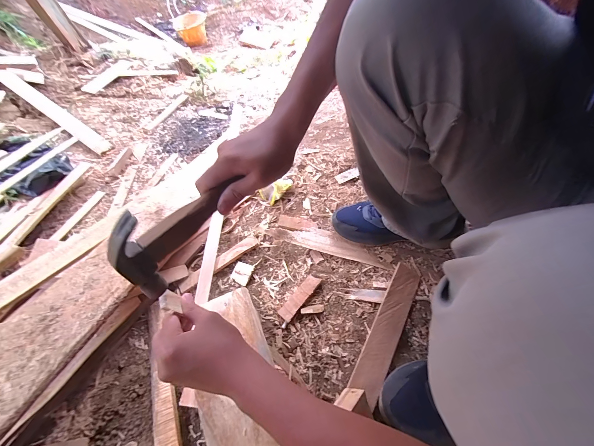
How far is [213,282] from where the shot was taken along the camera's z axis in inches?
23.09

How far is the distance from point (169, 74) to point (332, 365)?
1.310 metres

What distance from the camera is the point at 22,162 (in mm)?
681

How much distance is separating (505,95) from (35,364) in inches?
27.54

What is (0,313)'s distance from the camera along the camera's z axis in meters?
0.417

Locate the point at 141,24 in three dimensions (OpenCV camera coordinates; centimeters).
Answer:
(-123.9, -157.6, 200.7)

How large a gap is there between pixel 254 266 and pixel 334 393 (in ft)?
0.979

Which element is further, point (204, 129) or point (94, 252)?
point (204, 129)

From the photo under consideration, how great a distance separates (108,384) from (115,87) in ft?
3.645

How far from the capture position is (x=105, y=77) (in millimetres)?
1065

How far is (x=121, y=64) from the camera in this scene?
3.679ft

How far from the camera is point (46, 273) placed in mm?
469

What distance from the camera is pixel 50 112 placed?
82.2cm

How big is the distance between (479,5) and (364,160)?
0.645 ft

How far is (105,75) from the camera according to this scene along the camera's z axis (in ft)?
3.507

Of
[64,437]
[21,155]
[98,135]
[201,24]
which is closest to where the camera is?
[64,437]

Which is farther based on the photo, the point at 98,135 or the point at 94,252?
the point at 98,135

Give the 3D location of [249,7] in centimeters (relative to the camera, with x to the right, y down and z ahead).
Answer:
(-37.4, -170.6, 200.4)

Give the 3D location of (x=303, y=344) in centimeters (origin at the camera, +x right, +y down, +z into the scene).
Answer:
(1.3, 23.8, 49.8)

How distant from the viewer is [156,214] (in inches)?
23.31

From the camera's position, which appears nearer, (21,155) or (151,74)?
(21,155)

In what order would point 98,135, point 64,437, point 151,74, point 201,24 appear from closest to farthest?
point 64,437
point 98,135
point 151,74
point 201,24

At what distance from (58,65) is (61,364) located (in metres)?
1.212
